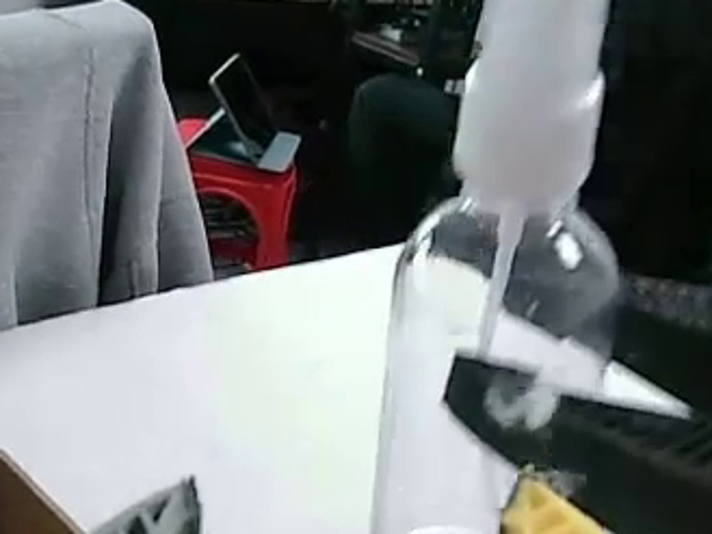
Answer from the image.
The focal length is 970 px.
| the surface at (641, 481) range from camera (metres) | 0.17 |
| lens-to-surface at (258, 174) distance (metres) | 1.86 |
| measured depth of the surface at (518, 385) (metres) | 0.19 |
